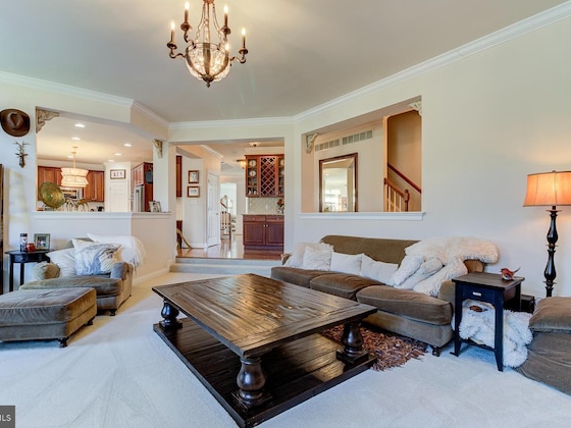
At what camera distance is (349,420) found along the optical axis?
5.49 ft

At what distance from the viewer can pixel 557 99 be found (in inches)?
109

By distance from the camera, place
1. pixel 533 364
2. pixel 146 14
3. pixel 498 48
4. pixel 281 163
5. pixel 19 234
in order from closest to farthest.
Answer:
pixel 533 364
pixel 146 14
pixel 498 48
pixel 19 234
pixel 281 163

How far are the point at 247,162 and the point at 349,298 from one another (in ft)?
18.5

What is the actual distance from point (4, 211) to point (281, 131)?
4.41 meters

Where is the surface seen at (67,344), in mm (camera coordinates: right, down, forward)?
(-1960, 1178, 2499)

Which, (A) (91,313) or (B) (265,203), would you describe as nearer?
(A) (91,313)

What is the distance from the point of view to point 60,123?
5.31 m

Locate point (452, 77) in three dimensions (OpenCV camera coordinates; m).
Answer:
(1.93, -1.59, 3.46)

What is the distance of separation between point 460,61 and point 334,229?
2738mm

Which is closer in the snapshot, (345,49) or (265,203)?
(345,49)

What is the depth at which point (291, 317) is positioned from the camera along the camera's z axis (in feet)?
6.70

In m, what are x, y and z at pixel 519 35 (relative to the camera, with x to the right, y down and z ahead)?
(2.29, -1.76, 2.96)

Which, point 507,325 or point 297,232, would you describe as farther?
point 297,232

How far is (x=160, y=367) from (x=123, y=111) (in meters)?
4.01

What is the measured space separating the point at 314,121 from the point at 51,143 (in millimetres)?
6283

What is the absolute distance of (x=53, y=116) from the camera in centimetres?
407

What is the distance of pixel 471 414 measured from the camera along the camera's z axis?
1.75 m

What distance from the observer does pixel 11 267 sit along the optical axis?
3.45m

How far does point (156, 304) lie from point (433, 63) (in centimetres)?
457

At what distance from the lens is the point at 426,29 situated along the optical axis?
2943 millimetres

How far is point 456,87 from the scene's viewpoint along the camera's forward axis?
3428mm

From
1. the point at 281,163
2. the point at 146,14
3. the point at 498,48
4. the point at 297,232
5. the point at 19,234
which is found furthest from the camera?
the point at 281,163
